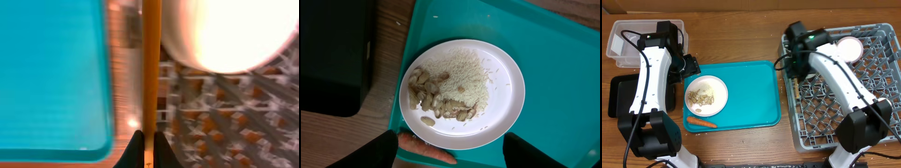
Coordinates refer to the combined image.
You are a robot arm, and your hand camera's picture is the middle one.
<question>Is the gripper lined up with the plate seen at column 506, row 93 to within 2 in?</question>
<answer>No.</answer>
<question>Figure out the distance from the fingertips to the carrot seen at column 427, row 149.</question>
<answer>7.7 in.</answer>
<question>How much does the wrist need to advance for the fingertips to be even with the plate seen at column 506, row 93?</question>
<answer>5.5 in.</answer>
